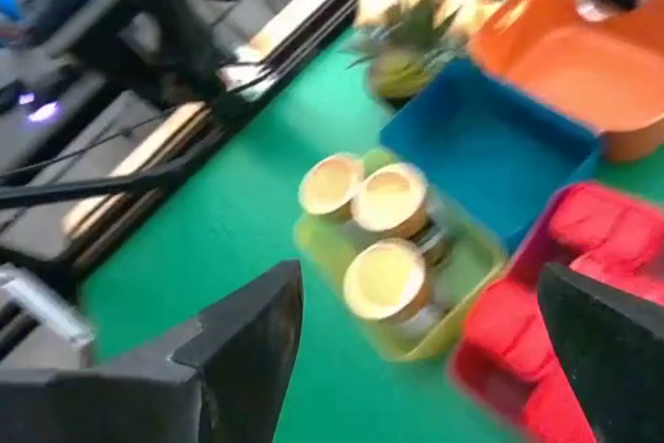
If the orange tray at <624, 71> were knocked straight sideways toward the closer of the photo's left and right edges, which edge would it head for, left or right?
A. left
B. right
B
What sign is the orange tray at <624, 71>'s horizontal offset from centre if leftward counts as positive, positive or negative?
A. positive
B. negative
B
